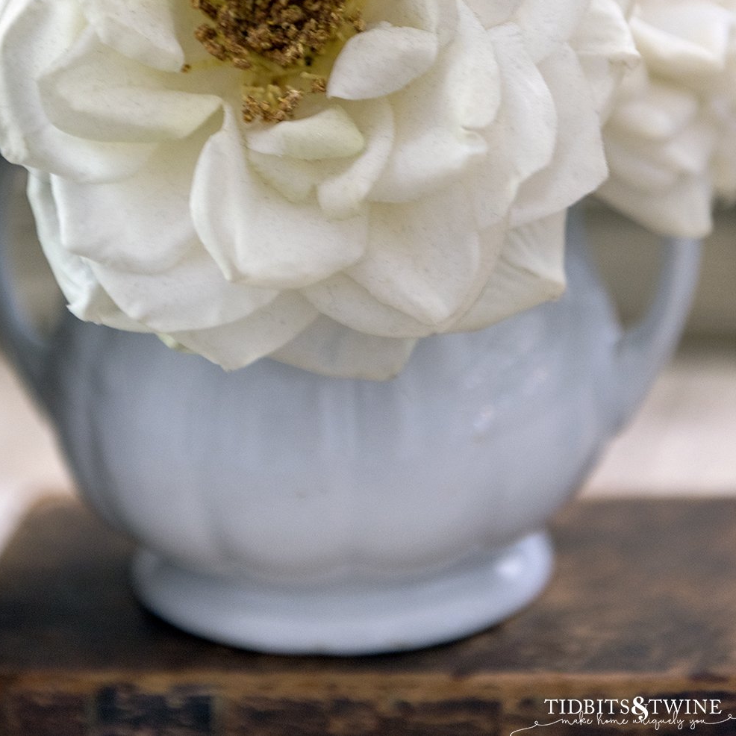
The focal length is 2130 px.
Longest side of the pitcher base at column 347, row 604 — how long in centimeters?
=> 8.0 cm
